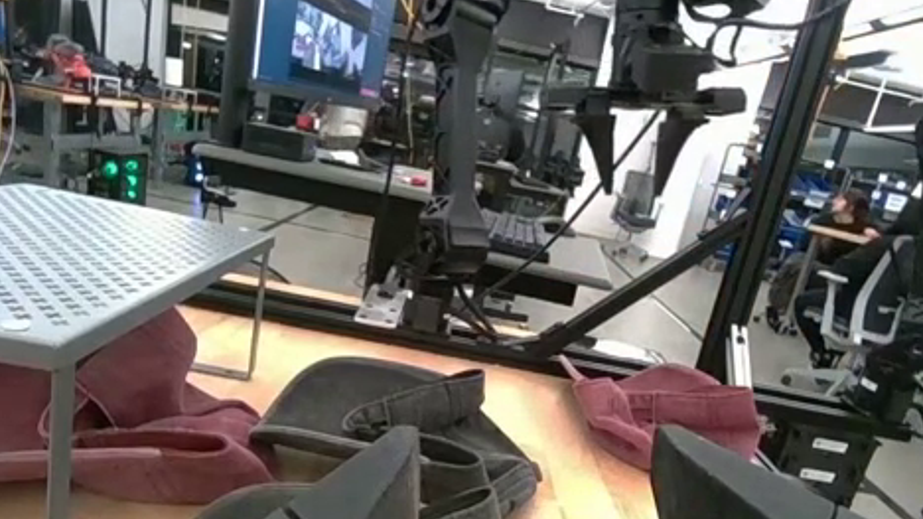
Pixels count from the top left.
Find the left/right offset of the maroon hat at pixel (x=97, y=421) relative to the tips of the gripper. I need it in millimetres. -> left by 263
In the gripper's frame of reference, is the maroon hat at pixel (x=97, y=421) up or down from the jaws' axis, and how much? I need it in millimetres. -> down by 143
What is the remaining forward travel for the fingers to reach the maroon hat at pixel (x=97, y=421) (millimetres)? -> 282
